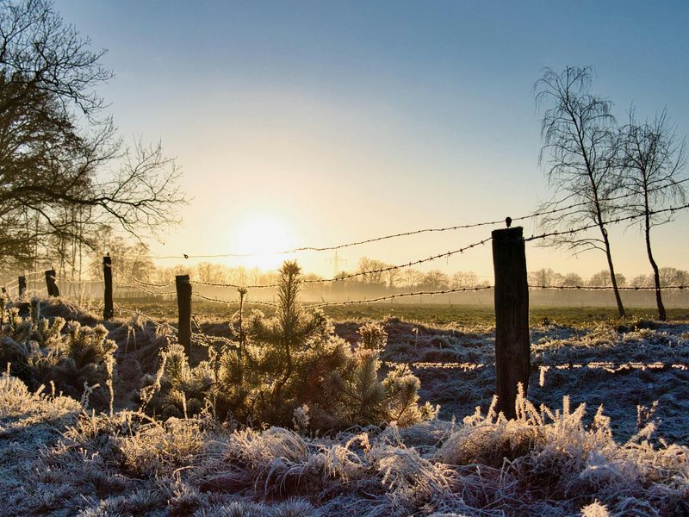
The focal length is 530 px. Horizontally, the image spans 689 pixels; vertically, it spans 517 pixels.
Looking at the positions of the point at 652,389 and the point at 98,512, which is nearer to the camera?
the point at 98,512

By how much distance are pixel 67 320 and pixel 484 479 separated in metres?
11.1

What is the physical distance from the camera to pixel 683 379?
749cm

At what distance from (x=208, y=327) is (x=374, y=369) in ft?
27.7

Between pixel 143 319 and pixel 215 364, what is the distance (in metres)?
6.89

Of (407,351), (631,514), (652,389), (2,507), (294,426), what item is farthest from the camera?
(407,351)

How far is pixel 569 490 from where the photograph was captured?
260 cm

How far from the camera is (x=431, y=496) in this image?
261cm

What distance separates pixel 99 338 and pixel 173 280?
205cm

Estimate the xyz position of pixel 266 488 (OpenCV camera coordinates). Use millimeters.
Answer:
(-434, 1276, 2947)

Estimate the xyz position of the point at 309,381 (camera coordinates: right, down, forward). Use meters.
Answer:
(-0.29, 1.02, 4.40)

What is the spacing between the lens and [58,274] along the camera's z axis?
2032cm

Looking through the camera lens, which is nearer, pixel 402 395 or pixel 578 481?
pixel 578 481

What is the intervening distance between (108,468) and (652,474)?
126 inches

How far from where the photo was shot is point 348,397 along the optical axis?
422 cm

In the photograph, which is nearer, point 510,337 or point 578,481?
point 578,481

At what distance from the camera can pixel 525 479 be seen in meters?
2.73

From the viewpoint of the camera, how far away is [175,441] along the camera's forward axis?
3.63 metres

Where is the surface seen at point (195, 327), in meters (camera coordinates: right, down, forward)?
(-3.32, 1.55, 11.82)

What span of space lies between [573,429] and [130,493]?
252 cm

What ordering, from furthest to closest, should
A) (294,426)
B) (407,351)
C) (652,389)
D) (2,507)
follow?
(407,351), (652,389), (294,426), (2,507)

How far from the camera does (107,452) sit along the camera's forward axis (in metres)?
3.65

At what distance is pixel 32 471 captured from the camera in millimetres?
3409
